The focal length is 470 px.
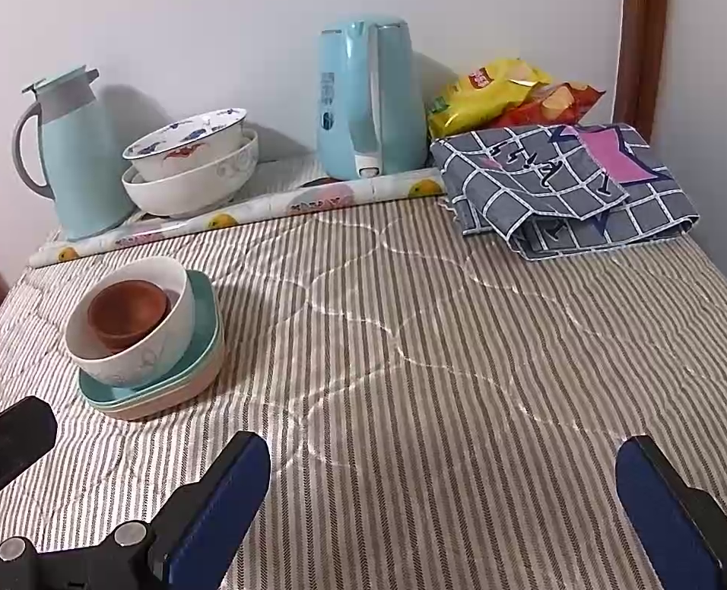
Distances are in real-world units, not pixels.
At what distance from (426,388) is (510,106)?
41.8 centimetres

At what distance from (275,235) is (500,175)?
260 millimetres

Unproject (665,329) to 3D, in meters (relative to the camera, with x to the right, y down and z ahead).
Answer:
(0.262, 0.029, 0.347)

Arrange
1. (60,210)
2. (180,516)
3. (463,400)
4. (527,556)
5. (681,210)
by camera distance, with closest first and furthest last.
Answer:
1. (180,516)
2. (527,556)
3. (463,400)
4. (681,210)
5. (60,210)

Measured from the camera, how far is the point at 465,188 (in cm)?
46.4

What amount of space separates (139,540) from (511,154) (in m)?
0.51

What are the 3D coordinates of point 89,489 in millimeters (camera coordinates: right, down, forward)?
(-226, 148, 305)

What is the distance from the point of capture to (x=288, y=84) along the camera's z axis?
2.127ft

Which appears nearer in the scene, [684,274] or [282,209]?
[684,274]

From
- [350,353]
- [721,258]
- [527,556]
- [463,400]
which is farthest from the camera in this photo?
[721,258]

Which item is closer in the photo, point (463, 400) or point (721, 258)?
point (463, 400)

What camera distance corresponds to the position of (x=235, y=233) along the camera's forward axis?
1.807 ft

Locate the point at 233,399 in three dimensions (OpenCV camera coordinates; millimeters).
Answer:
(-106, 82, 359)

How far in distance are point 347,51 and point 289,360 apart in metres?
0.33

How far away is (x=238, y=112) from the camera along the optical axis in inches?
24.63

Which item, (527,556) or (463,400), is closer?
(527,556)

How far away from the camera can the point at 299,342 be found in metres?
0.40

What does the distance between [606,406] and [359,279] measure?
0.831 feet

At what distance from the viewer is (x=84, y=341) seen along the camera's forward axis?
1.133ft

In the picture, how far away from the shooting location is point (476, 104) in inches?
22.68

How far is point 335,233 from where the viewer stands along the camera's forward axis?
0.52m

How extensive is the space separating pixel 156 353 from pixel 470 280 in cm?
28.2

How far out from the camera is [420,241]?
48.7 cm
